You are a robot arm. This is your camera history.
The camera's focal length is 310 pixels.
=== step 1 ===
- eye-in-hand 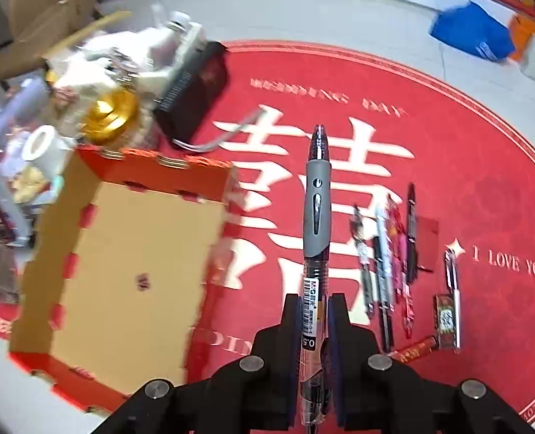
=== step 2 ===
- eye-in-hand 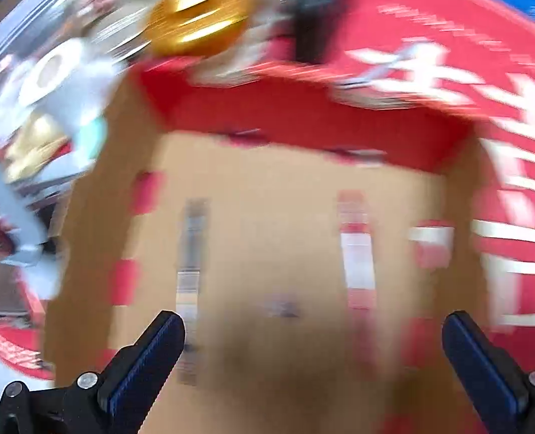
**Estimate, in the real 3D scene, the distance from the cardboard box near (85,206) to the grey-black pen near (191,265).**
about 7.8 cm

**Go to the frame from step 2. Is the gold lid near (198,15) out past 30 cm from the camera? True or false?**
false

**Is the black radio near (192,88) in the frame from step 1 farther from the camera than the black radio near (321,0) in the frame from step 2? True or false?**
true

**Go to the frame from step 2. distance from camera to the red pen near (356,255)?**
about 18.1 cm

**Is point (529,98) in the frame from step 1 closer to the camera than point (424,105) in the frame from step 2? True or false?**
false

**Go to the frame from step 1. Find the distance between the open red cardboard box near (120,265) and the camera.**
about 36.5 cm

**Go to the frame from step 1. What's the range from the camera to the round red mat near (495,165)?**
about 35.2 cm

